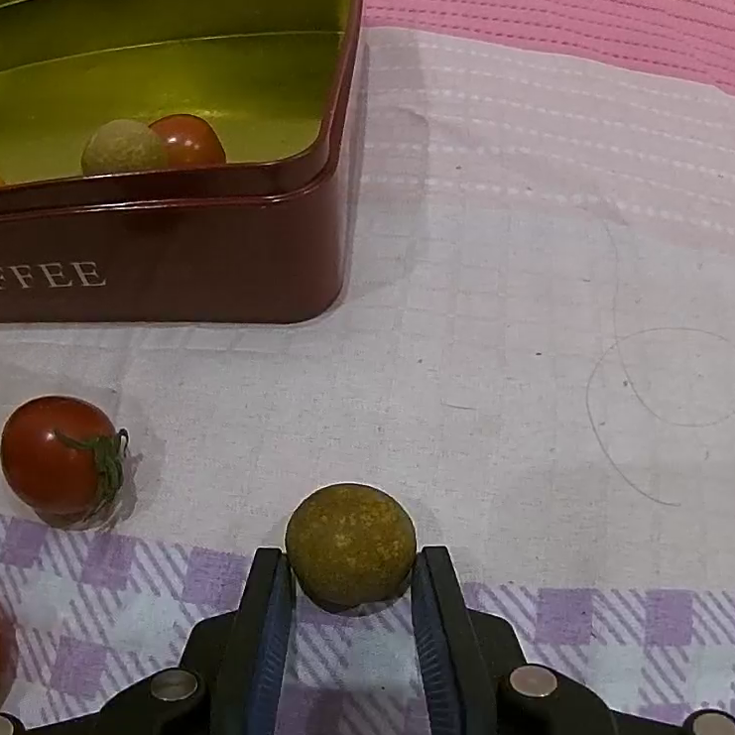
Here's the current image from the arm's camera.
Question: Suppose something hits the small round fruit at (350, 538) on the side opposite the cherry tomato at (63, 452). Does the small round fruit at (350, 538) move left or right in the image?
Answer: Left.

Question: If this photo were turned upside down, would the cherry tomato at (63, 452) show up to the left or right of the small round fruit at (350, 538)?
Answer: Right.

